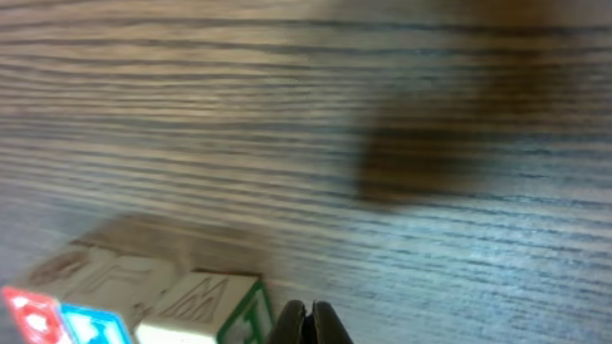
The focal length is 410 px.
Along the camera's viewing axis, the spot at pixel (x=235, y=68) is 11.0 cm out.
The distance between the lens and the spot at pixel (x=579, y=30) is 7.8 cm.
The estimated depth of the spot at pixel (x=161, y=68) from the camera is 11.9 cm.
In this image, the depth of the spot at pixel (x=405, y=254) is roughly 11.4 cm.
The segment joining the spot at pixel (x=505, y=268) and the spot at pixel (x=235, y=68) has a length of 8.8 cm.
